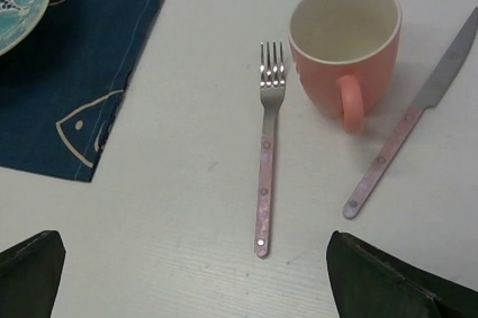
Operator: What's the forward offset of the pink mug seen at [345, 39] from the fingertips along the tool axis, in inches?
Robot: Approx. 9.7 inches
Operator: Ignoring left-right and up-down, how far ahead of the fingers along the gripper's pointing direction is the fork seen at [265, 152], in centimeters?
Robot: Approx. 20.7 centimeters
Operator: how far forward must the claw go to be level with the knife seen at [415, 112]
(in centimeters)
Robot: Approx. 21.3 centimeters
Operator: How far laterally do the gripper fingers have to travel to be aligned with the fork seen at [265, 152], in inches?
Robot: Right 2.7 inches
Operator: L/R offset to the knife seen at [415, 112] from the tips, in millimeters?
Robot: Right 193 millimeters
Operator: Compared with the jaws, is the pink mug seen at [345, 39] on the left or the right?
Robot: Right
